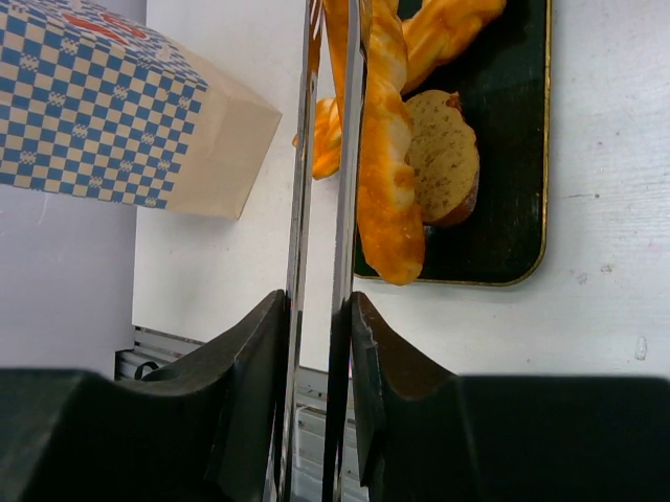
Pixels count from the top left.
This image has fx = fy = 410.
Is point (57,333) less than 40 cm from the camera? no
If I'm looking through this camera, how far away is point (225,374)? Tell me briefly. Somewhere near 7.5 cm.
Is point (610,214) less than 42 cm from the camera? yes
How far from the camera would you say point (177,164) is? Answer in a sentence. It's roughly 45.6 cm from the lens.
Estimate how far from the lens point (91,346) is. Tell me briefly. 76.2 cm, roughly.
Give the range difference of point (135,184) relative to point (523,250). Tell me briefly. Looks like 14.9 cm.
